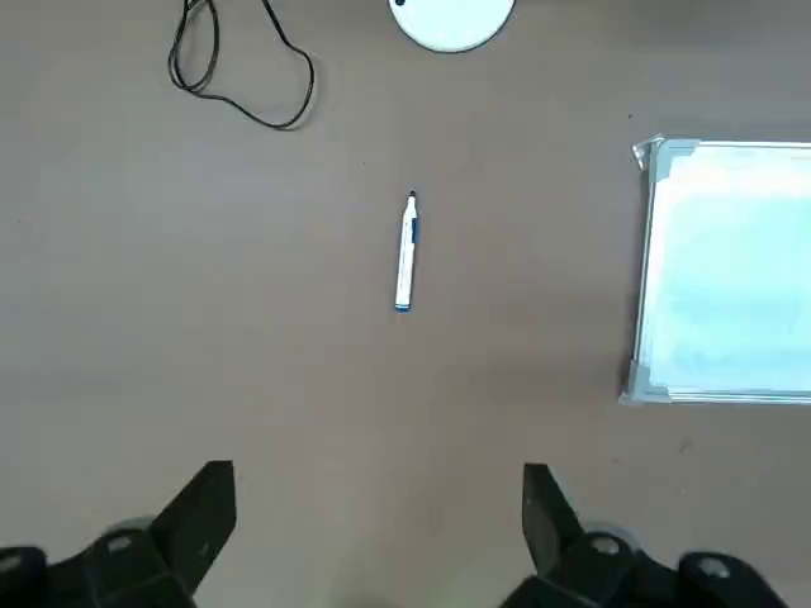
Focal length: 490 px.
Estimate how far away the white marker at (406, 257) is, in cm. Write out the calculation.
True span ≈ 13.7 cm
Opposite edges: (402, 311), (413, 191)
Span in the image = sqrt((413 - 402)^2 + (311 - 191)^2) = 121 px
Distance = focal length * true span / span in the image = 490 * 13.7 / 121 = 55.5 cm
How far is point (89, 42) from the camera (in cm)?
54.8
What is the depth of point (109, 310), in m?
0.592
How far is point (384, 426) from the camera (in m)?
0.600
